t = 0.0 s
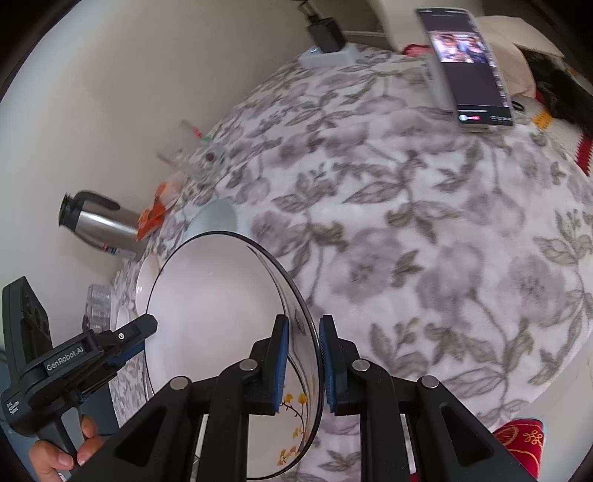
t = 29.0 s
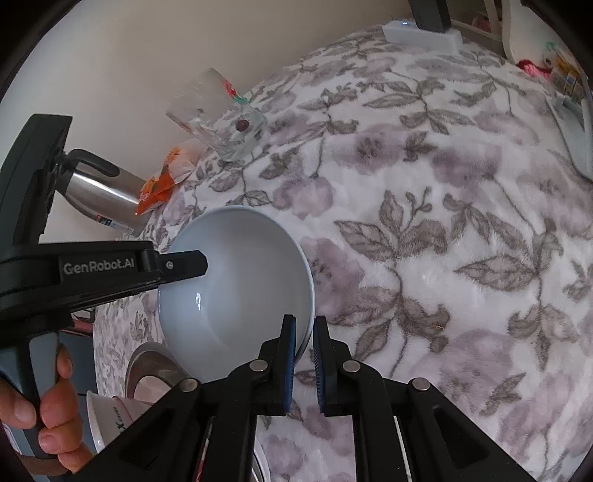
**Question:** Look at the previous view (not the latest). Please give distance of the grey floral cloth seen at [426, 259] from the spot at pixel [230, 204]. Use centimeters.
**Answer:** roughly 20.7 cm

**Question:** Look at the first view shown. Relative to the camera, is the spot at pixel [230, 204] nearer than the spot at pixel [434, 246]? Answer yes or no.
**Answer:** no

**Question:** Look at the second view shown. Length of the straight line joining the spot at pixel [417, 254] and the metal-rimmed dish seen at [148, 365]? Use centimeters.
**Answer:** My estimate is 24.9 cm.

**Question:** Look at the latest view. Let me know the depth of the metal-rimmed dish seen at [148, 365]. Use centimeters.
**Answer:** Depth: 16.8 cm.

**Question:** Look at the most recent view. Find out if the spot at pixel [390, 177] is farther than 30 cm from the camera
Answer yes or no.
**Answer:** no

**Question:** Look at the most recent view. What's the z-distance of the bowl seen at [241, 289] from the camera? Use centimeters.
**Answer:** It's about 15.5 cm away.

